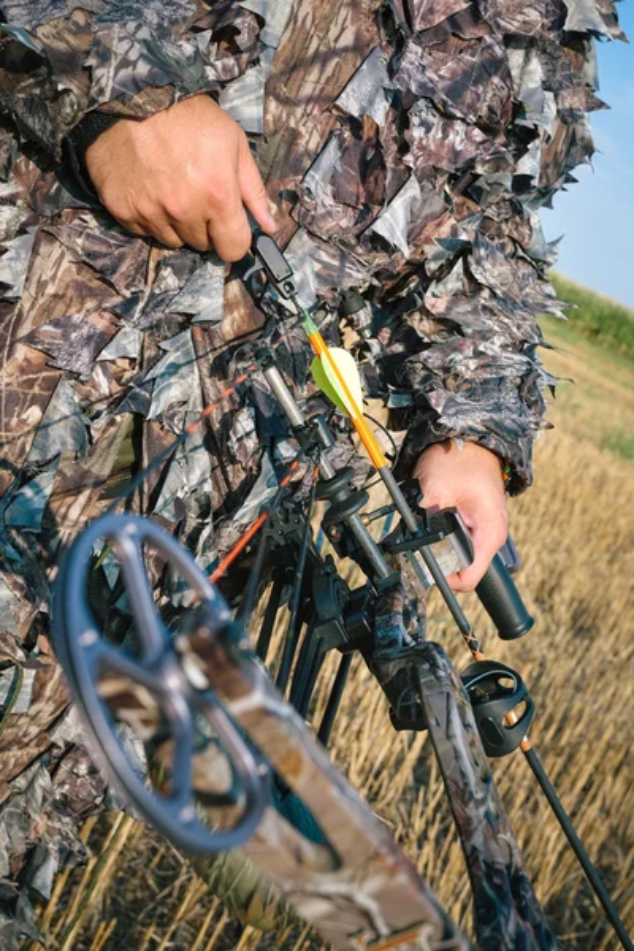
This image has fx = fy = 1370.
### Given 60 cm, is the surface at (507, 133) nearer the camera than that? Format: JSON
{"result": false}

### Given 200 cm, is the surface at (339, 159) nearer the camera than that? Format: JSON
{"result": true}

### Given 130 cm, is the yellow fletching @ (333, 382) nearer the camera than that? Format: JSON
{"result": true}

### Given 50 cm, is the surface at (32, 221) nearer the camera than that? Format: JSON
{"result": false}

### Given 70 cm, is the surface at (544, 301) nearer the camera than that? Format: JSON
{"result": false}

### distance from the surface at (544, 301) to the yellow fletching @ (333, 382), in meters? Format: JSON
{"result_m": 0.274}

